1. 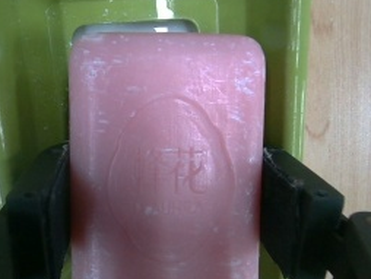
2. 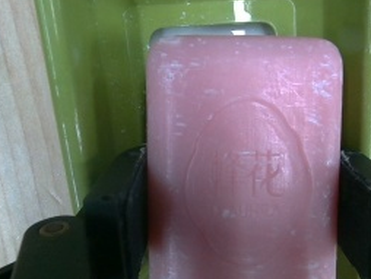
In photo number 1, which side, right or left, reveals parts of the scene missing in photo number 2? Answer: right
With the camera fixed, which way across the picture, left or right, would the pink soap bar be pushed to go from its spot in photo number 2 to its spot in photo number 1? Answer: left
